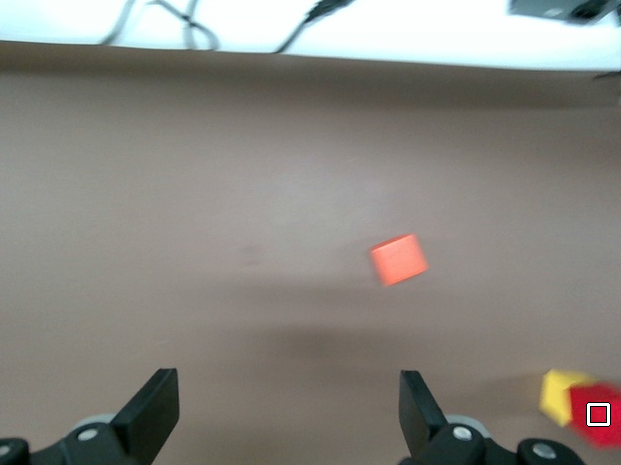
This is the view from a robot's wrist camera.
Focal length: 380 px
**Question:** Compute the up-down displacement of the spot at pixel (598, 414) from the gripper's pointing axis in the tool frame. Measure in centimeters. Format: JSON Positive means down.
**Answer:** {"down_cm": 16.2}

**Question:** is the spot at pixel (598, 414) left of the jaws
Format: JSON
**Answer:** {"result": false}

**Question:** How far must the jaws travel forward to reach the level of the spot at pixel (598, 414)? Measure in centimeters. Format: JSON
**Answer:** {"result_cm": 24.7}

